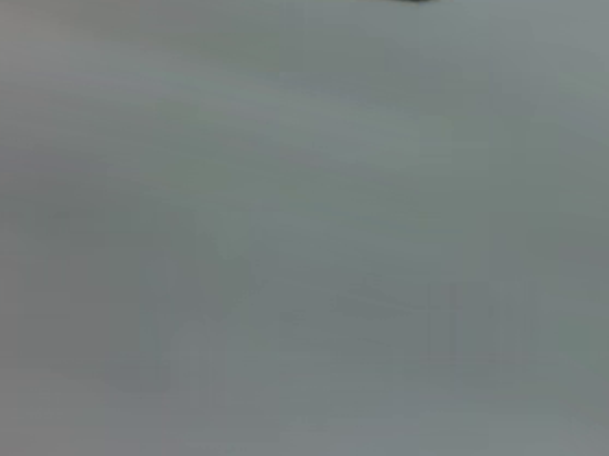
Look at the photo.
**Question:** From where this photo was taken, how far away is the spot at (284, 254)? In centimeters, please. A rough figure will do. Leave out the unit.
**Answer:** 22

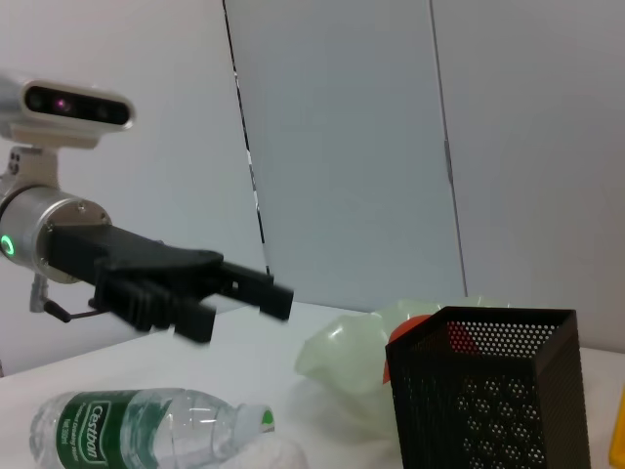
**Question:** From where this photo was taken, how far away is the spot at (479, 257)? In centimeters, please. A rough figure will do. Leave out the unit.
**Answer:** 64

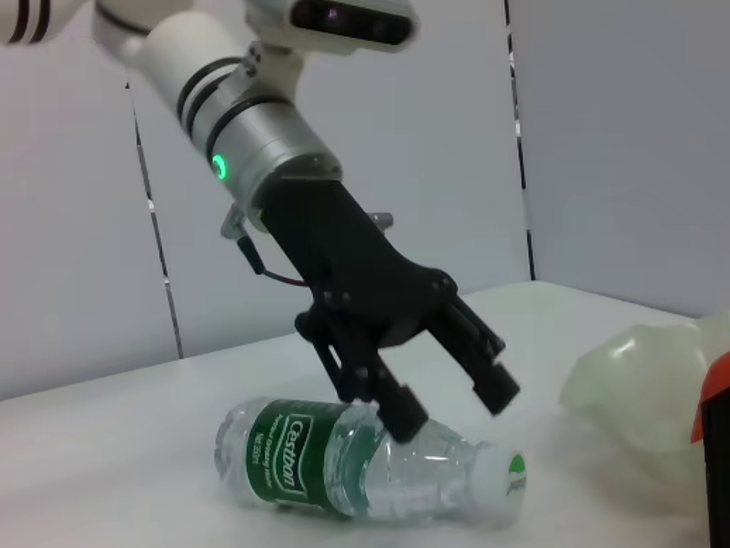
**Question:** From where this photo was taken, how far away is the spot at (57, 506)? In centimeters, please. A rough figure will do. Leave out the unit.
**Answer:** 55

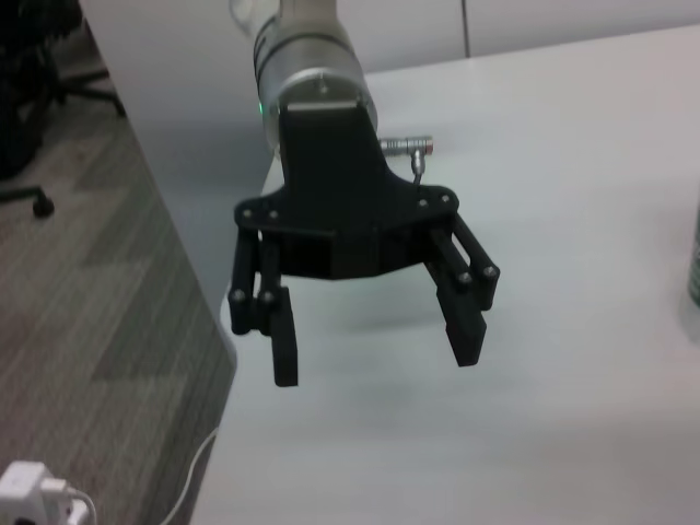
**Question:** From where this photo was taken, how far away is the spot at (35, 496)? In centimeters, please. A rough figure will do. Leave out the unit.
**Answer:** 111

